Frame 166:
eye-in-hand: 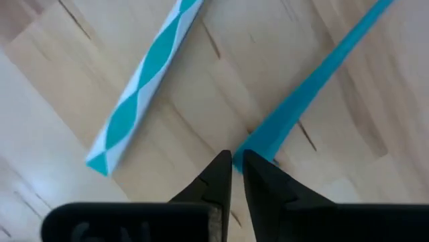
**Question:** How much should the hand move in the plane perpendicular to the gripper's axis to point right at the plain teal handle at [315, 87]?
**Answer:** 2.9 centimetres right, 3.8 centimetres up

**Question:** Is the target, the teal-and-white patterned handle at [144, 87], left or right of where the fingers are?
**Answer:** left

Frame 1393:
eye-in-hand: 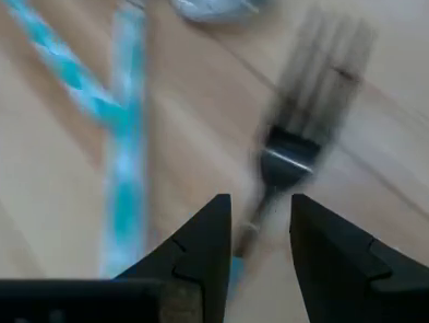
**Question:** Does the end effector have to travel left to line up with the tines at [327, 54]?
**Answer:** no

